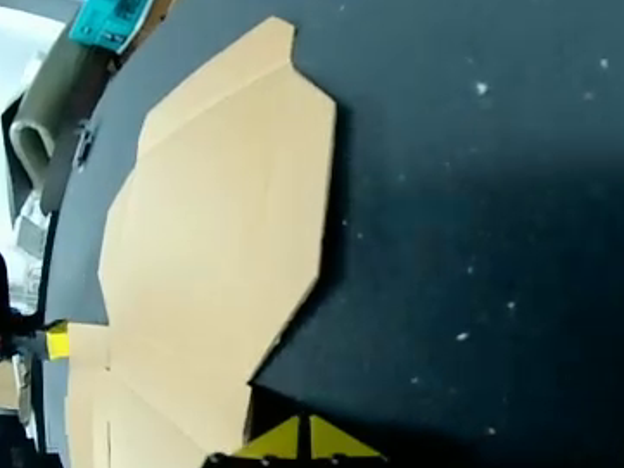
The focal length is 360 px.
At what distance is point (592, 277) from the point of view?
0.204 ft

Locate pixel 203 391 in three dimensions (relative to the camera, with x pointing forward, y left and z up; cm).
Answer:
(14.7, 4.9, -7.0)

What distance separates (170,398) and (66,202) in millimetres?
659

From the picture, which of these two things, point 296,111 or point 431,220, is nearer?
point 431,220

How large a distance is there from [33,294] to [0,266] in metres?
1.11

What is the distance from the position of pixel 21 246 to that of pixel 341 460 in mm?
1628

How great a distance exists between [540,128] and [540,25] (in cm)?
3.8

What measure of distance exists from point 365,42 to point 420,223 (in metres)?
0.08

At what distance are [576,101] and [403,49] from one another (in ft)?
0.21

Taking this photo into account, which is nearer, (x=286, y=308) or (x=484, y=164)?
(x=484, y=164)

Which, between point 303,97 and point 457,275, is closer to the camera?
point 457,275

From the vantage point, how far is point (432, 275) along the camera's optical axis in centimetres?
9.0

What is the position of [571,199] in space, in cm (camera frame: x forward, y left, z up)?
(6.9, -6.1, 1.0)

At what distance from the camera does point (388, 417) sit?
88mm

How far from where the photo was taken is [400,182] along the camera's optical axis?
0.10 m

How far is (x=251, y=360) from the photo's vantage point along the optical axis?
127 mm

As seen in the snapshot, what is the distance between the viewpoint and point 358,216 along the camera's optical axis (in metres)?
0.11

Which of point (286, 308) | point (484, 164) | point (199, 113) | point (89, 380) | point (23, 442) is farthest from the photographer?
point (23, 442)

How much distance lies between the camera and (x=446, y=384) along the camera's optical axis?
0.261ft

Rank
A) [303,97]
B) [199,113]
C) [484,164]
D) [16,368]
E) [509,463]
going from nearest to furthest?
1. [509,463]
2. [484,164]
3. [303,97]
4. [199,113]
5. [16,368]

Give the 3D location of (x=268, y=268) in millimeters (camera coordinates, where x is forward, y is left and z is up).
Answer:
(131, 16, -13)

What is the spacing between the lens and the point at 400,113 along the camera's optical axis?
110mm

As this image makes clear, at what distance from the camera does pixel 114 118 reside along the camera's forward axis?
44.0 centimetres
